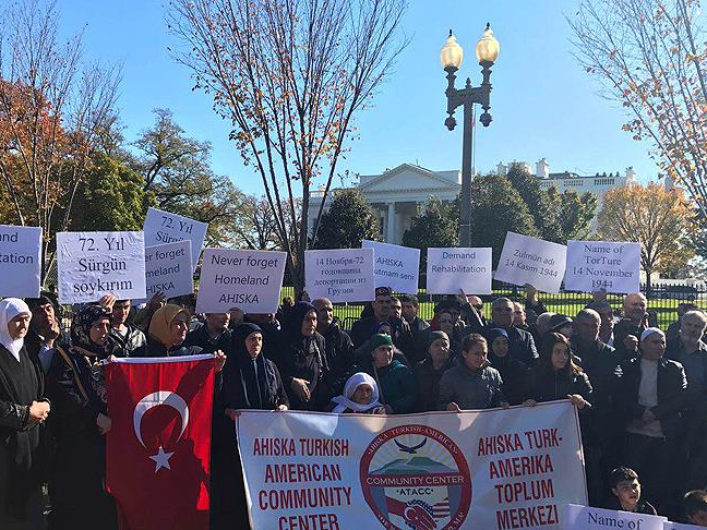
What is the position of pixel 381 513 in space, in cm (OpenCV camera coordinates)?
(20, 177, 485)

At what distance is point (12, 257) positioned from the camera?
693cm

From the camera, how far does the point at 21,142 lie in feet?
63.8

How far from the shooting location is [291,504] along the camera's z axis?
4811 millimetres

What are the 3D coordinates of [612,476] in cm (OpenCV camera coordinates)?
(180, 147, 477)

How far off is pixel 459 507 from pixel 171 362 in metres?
2.38

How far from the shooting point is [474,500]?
4.98m

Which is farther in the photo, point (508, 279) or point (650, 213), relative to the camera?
point (650, 213)

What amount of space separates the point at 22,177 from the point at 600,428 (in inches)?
1052

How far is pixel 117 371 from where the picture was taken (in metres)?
4.88

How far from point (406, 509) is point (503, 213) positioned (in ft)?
112

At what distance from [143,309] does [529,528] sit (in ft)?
18.3

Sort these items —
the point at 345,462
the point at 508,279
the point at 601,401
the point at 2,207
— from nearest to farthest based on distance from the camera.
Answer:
the point at 345,462 < the point at 601,401 < the point at 508,279 < the point at 2,207

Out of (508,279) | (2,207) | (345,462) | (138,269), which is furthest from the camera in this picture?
(2,207)

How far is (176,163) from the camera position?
45423 millimetres

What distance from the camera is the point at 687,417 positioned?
575 cm

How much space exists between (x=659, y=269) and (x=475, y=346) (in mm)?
50790

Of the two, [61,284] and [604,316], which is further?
[604,316]

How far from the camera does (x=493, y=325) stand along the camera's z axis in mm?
7456

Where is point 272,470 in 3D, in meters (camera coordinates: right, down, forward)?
(-0.59, 1.49, 4.89)

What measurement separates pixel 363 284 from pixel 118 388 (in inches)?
189

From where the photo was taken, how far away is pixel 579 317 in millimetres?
6610

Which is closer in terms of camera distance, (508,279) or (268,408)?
(268,408)
